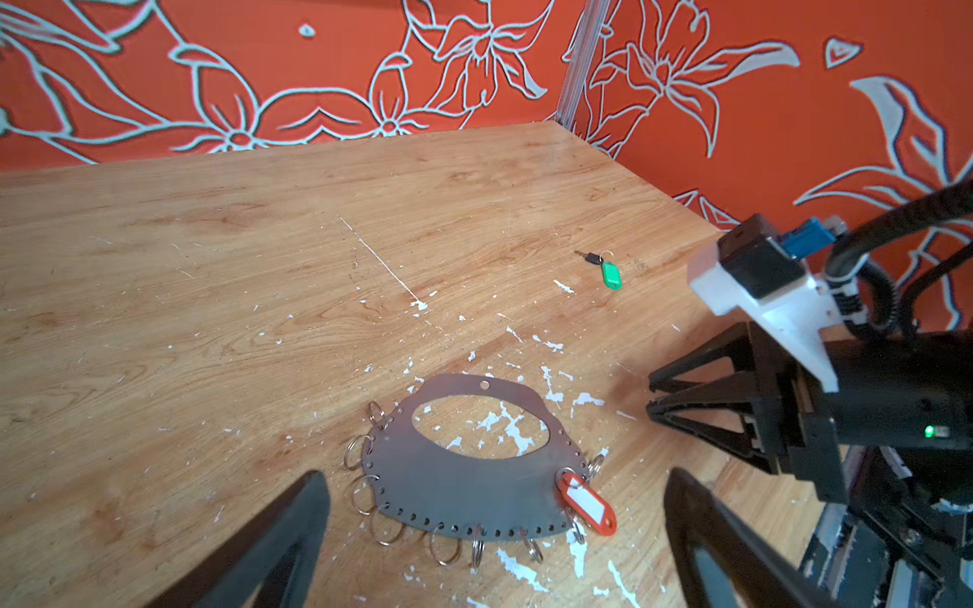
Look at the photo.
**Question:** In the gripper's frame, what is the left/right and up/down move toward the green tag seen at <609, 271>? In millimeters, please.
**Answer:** The in-plane displacement from the gripper axis to the green tag seen at <609, 271> amounts to 156 mm right and 92 mm down.

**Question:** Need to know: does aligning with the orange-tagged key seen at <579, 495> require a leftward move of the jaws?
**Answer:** No

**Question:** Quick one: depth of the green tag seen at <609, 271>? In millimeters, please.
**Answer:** The green tag seen at <609, 271> sits 453 mm from the camera.

